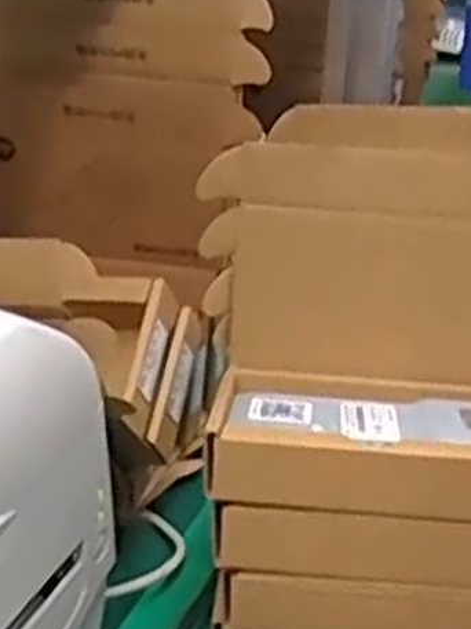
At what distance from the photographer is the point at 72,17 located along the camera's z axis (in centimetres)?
53.3

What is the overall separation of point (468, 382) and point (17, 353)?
210mm

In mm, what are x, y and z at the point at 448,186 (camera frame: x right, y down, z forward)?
(94, -56, 454)

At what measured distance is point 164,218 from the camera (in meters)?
0.564

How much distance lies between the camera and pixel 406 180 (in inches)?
18.04

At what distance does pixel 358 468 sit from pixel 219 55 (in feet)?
0.758

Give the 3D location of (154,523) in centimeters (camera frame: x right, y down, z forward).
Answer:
(-4.1, 10.7, 55.5)

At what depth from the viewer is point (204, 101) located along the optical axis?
52.4 centimetres

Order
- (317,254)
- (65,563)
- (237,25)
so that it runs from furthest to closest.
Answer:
1. (237,25)
2. (317,254)
3. (65,563)

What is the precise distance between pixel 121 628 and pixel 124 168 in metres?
0.224

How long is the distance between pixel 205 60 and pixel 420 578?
0.891ft

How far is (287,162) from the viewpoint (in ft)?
1.495

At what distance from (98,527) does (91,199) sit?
0.203m

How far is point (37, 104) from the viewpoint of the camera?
0.530 meters

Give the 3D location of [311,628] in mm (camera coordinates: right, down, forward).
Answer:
(31, 125, 433)

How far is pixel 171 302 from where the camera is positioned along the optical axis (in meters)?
0.538

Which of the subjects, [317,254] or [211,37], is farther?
[211,37]

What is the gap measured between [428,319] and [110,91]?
196 mm

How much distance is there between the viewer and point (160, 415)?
0.518 m

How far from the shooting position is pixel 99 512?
42.0 cm

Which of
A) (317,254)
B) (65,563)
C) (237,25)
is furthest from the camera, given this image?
(237,25)

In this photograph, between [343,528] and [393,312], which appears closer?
[343,528]

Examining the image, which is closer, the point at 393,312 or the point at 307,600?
the point at 307,600
